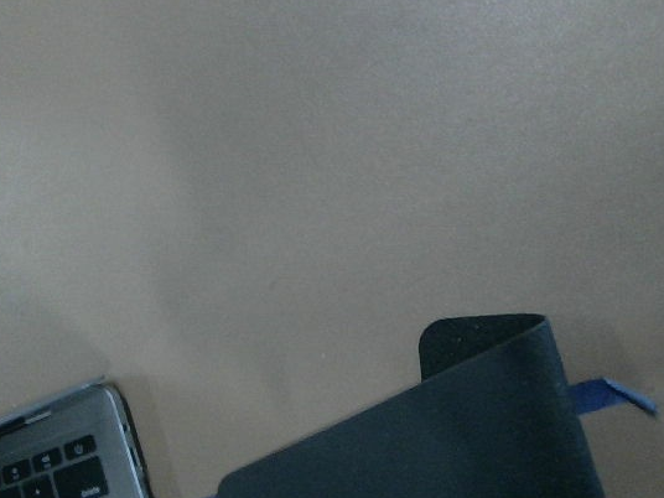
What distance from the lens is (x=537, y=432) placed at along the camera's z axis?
0.180 meters

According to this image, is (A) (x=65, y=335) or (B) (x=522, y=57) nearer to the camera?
(B) (x=522, y=57)

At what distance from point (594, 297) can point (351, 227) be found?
0.090 meters

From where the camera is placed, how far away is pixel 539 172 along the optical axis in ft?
0.645

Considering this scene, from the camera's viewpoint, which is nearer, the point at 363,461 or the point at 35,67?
the point at 363,461

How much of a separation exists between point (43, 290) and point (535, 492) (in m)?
0.227

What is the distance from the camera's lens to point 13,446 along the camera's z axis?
266mm

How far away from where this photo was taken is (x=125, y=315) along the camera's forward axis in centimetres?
25.8

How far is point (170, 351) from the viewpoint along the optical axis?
0.249 meters

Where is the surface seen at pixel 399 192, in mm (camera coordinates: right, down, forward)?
(25, -21, 215)

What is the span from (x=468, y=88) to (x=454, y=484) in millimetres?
140

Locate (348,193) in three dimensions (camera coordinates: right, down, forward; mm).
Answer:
(7, -21, 222)

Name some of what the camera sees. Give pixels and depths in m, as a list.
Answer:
- black flexible mat (457,457): 0.195 m

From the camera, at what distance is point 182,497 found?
9.65 inches

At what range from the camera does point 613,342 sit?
0.614ft

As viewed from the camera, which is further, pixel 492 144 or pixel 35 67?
pixel 35 67

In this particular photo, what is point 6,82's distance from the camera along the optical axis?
0.287 metres

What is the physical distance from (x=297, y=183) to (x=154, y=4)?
0.109m
